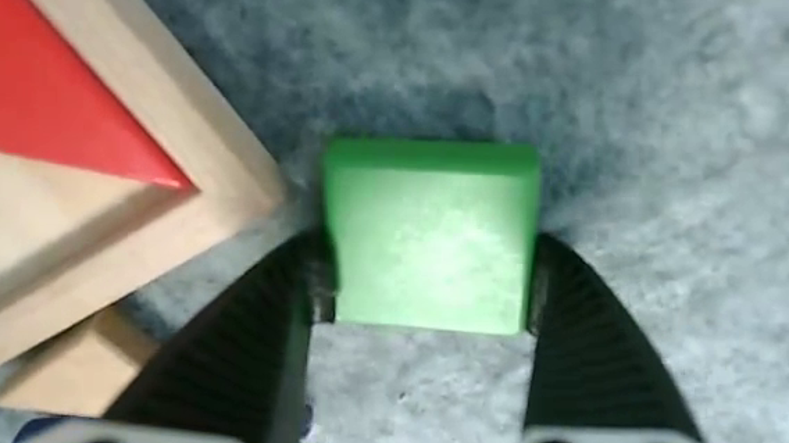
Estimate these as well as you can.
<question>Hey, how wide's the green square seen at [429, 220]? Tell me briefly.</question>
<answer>0.034 meters</answer>
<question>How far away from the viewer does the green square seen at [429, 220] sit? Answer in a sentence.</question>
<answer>The depth is 0.103 meters.</answer>
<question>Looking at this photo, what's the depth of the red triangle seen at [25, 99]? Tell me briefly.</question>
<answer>About 0.098 meters from the camera.</answer>
